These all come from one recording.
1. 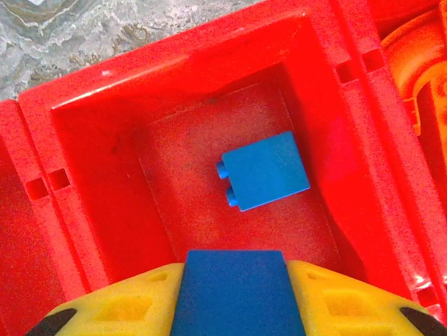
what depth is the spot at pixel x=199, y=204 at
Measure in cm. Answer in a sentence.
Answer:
The distance between the lens and the spot at pixel x=199, y=204 is 18 centimetres.
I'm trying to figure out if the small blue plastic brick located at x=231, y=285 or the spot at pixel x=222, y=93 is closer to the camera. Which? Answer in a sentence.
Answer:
Depth-wise, of the small blue plastic brick located at x=231, y=285 and the spot at pixel x=222, y=93, the nearer is the small blue plastic brick located at x=231, y=285.
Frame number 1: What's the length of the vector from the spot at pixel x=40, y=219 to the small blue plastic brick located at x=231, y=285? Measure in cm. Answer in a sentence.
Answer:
The segment joining the spot at pixel x=40, y=219 and the small blue plastic brick located at x=231, y=285 has a length of 8 centimetres.
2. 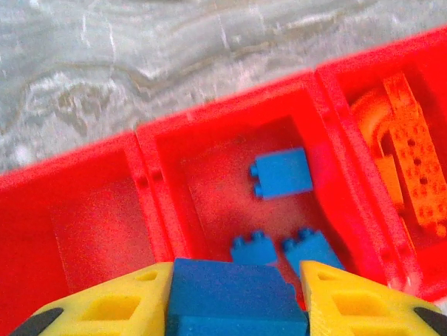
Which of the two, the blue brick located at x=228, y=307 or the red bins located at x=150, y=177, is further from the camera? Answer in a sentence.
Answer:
For the blue brick located at x=228, y=307 versus the red bins located at x=150, y=177, the deeper object is the red bins.
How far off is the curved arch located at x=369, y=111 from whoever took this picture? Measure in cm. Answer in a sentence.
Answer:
The distance from the camera to the curved arch located at x=369, y=111 comes out to 23 centimetres.
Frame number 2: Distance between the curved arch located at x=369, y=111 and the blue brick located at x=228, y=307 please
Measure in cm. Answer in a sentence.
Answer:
The straight-line distance between the curved arch located at x=369, y=111 and the blue brick located at x=228, y=307 is 21 centimetres.
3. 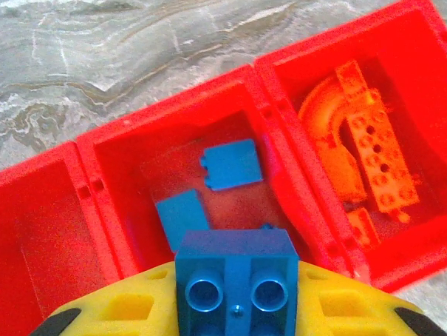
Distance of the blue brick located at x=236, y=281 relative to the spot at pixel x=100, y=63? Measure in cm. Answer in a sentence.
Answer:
As the crow flies, the spot at pixel x=100, y=63 to the blue brick located at x=236, y=281 is 26 centimetres.
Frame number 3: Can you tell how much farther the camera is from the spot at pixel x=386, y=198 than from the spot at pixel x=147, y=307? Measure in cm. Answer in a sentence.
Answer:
Along the optical axis, the spot at pixel x=386, y=198 lies beyond the spot at pixel x=147, y=307 by 15 centimetres.
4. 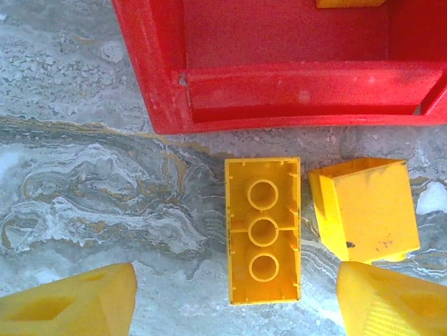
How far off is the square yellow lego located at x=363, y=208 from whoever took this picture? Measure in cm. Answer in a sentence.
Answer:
The camera sees the square yellow lego located at x=363, y=208 at a depth of 11 centimetres.
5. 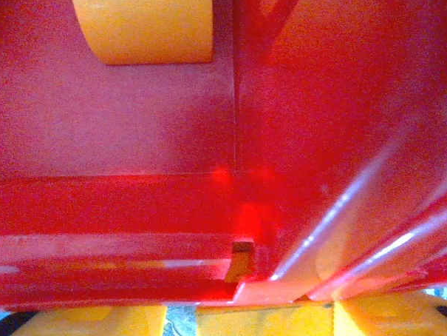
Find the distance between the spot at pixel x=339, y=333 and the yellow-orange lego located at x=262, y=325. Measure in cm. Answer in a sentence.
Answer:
The distance of the spot at pixel x=339, y=333 from the yellow-orange lego located at x=262, y=325 is about 2 centimetres.
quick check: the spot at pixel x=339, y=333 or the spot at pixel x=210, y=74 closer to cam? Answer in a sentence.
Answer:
Of the two, the spot at pixel x=339, y=333 and the spot at pixel x=210, y=74, the one nearest the camera is the spot at pixel x=339, y=333.
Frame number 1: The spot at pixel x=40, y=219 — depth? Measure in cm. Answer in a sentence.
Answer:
The spot at pixel x=40, y=219 lies at roughly 11 centimetres from the camera.
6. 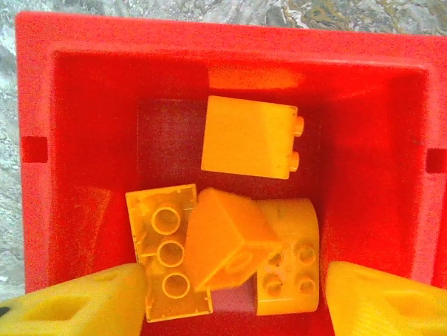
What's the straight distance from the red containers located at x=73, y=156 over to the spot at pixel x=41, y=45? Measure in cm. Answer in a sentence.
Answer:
The real-world distance between the red containers located at x=73, y=156 and the spot at pixel x=41, y=45 is approximately 3 centimetres.
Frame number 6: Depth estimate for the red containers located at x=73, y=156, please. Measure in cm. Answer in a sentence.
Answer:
The depth of the red containers located at x=73, y=156 is 9 centimetres.
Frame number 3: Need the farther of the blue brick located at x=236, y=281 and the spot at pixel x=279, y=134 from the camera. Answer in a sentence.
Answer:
Of the blue brick located at x=236, y=281 and the spot at pixel x=279, y=134, the camera is farther from the spot at pixel x=279, y=134.
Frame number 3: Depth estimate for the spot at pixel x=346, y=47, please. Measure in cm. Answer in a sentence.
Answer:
The spot at pixel x=346, y=47 lies at roughly 19 centimetres from the camera.
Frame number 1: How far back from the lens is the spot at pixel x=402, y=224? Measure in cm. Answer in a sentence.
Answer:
The spot at pixel x=402, y=224 is at a depth of 10 centimetres.
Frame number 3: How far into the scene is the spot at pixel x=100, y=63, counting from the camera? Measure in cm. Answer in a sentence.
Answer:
As far as I can tell, the spot at pixel x=100, y=63 is 27 centimetres from the camera.
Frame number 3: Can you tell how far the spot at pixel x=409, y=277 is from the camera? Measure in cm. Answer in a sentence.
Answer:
The spot at pixel x=409, y=277 appears at a camera distance of 19 centimetres.
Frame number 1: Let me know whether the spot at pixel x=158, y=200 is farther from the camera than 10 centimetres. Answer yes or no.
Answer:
Yes
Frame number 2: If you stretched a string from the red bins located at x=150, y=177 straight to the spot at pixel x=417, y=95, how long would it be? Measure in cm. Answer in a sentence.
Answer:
Measured point to point, the red bins located at x=150, y=177 and the spot at pixel x=417, y=95 are 24 centimetres apart.
